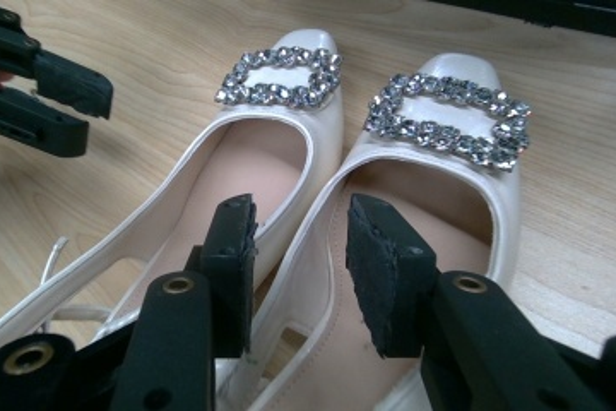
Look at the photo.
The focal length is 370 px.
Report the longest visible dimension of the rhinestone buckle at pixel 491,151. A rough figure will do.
6 cm
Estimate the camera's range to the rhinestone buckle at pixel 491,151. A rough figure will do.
13 cm
